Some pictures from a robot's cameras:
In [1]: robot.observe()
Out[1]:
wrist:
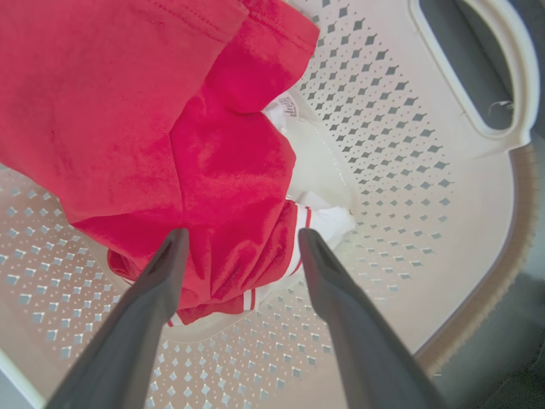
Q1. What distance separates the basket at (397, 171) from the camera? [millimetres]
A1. 212 millimeters

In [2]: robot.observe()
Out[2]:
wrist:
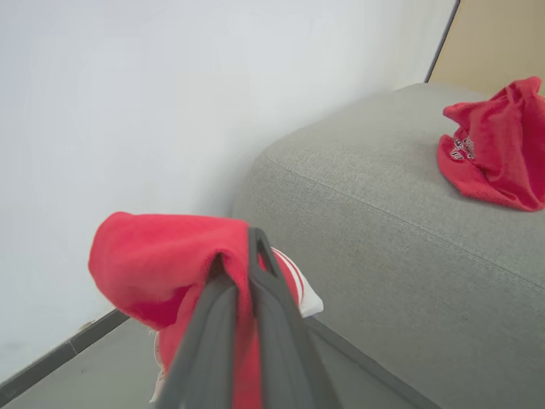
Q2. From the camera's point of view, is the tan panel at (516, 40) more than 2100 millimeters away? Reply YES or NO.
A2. NO

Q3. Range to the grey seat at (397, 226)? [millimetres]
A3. 340 millimeters

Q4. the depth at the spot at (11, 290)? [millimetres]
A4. 319 millimeters

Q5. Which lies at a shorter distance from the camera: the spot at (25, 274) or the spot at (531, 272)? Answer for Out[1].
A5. the spot at (25, 274)

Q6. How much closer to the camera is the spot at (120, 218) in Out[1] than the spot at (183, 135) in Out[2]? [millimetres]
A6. 282 millimeters

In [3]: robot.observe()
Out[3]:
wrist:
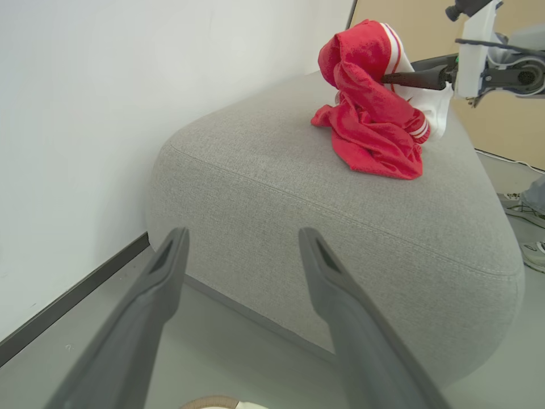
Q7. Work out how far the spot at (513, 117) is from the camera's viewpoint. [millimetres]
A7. 1483 millimeters

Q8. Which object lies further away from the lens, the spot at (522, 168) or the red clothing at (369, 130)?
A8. the spot at (522, 168)

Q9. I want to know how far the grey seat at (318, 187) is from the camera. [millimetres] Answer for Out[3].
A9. 353 millimeters

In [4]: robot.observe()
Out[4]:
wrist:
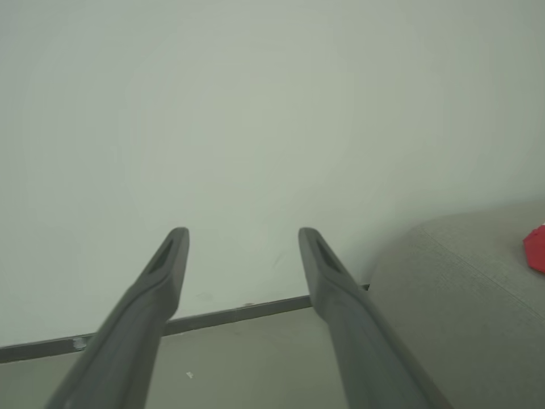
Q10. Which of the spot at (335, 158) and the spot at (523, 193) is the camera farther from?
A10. the spot at (523, 193)

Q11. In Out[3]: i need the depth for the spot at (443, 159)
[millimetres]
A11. 451 millimeters

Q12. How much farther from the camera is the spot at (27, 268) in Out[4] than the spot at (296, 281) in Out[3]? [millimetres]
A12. 74 millimeters

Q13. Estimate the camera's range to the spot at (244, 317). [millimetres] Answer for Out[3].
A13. 556 millimeters

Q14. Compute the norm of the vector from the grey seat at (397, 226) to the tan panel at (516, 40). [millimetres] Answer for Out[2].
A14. 1687 millimeters

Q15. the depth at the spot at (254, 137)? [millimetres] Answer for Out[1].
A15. 171 millimeters

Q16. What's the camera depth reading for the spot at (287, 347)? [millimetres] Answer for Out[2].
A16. 61 millimeters

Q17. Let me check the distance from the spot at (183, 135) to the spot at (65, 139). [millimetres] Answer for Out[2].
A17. 169 millimeters

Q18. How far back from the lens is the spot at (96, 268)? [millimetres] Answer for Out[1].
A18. 224 millimeters

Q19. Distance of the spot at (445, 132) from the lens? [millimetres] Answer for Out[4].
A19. 607 millimeters

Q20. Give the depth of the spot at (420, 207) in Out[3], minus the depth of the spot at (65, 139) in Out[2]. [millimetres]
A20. 52 millimeters

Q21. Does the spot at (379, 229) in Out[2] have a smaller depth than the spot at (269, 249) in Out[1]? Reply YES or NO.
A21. NO

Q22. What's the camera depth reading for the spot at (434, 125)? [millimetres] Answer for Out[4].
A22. 586 millimeters

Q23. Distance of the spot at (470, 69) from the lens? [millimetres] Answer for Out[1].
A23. 297 millimeters

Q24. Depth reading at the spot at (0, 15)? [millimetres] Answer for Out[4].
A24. 275 millimeters

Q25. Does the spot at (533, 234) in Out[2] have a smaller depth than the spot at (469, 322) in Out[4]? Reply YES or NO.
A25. YES

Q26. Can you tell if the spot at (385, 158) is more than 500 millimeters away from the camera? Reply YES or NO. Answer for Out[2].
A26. NO

